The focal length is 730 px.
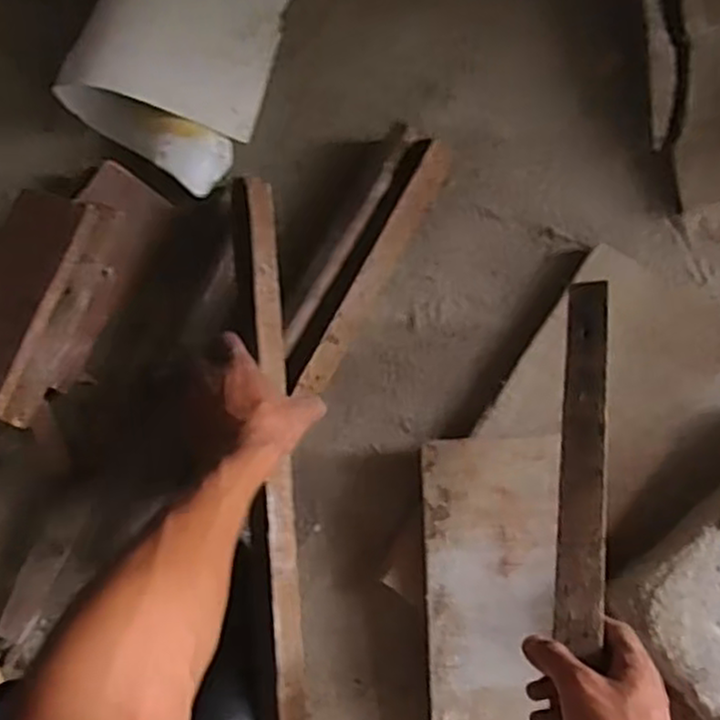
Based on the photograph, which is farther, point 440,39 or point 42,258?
point 440,39

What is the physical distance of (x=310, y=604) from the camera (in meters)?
0.630

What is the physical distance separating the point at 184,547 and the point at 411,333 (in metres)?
0.363

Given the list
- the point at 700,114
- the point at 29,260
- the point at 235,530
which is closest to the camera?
the point at 235,530

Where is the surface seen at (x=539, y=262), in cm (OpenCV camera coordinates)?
(15.8, -8.6, 68.9)

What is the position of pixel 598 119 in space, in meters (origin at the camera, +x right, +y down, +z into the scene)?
(0.210, -0.212, 0.706)

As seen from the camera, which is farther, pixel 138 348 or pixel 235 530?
pixel 138 348

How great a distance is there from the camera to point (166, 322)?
0.695 meters

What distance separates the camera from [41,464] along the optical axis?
0.643 meters

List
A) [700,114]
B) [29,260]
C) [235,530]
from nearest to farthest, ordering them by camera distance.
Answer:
[235,530], [29,260], [700,114]

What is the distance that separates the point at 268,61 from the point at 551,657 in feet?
1.892

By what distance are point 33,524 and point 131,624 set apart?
386 millimetres

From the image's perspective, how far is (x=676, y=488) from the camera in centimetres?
64.2

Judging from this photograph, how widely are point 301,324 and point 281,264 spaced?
0.058m

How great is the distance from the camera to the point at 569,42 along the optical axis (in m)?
0.721

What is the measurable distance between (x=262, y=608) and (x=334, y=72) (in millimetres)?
498

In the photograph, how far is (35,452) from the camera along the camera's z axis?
647 millimetres

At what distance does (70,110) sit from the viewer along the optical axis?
70.0cm

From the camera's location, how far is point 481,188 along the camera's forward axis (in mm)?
704

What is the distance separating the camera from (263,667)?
522mm

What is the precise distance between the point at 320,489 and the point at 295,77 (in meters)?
0.390

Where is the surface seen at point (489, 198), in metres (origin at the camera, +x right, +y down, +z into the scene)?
(0.116, -0.145, 0.703)
